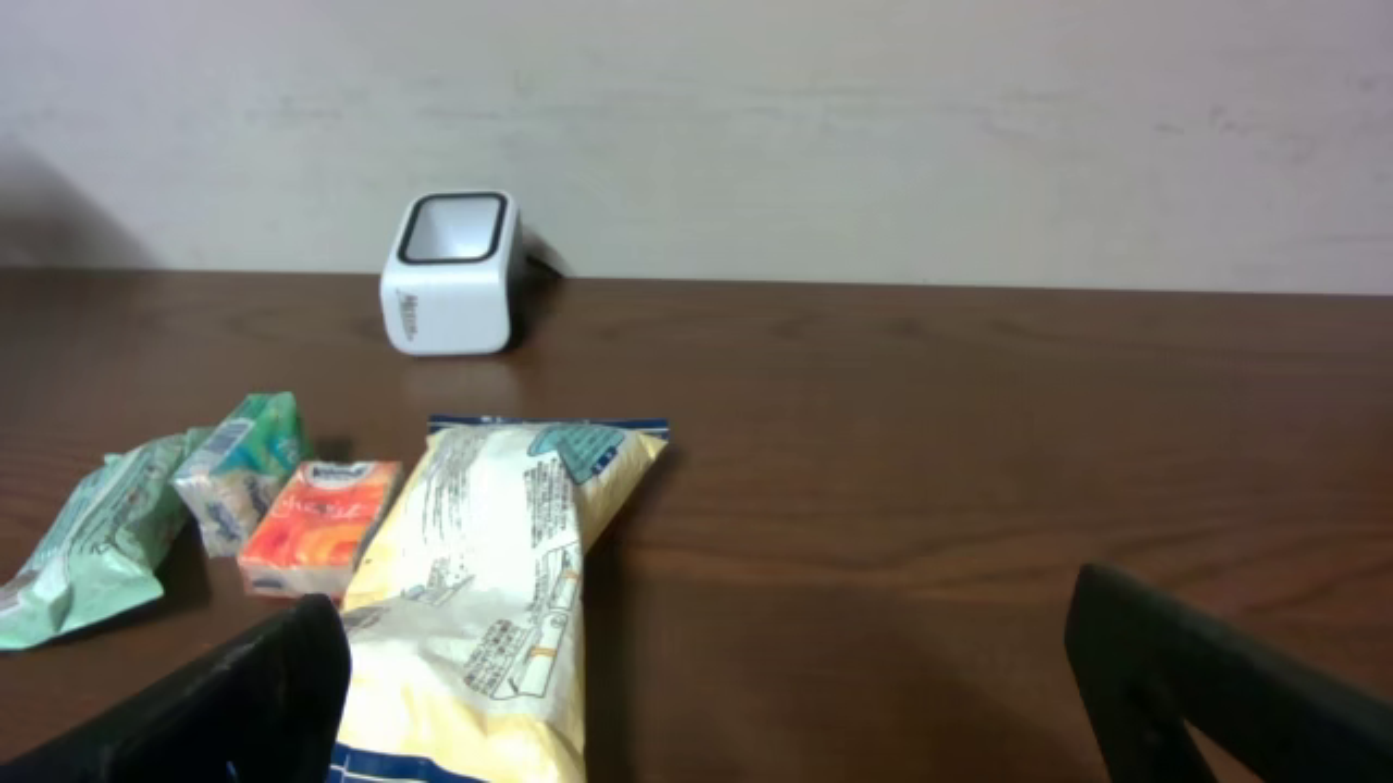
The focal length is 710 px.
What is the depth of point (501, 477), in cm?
29.6
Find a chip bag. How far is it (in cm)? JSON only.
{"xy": [462, 601], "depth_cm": 26.2}
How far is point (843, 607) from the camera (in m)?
0.307
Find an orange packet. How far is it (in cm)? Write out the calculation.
Location: (331, 503)
Edge pixels: (280, 594), (347, 464)
Size in the image = √((347 - 280)² + (594 - 464)²) = 146 px
Real size ≈ 6.9 cm
Distance = focal length · real size / size in the image = 710 · 6.9 / 146 = 33.6 cm
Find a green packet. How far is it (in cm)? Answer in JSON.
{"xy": [83, 579], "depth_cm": 29.1}
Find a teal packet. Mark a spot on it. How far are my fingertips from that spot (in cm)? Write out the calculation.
Where the fingertips would meet: pixel (688, 647), depth ≈ 9.5 cm
Teal packet: pixel (233, 475), depth ≈ 32.3 cm
Ahead = object depth - fingertip depth = 32.3 - 9.5 = 22.8 cm
Right of the fingertips ≈ -21.0 cm
Down from the fingertips ≈ 0.5 cm
Total distance = √(ahead² + right² + down²) = √(22.8² + (-21.0)² + 0.5²) = 31.0 cm
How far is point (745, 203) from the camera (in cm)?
58.0
